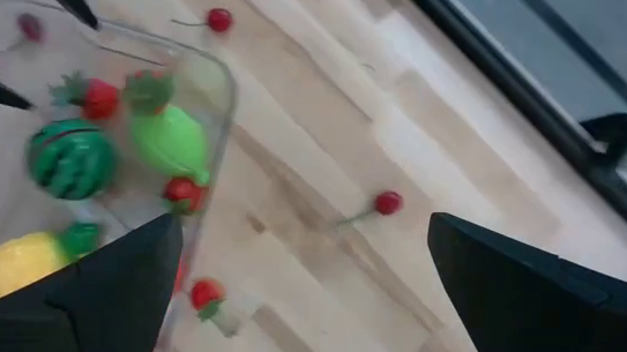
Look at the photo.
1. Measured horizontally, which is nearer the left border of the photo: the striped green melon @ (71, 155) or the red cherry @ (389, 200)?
the striped green melon
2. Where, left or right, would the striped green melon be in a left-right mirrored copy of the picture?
right
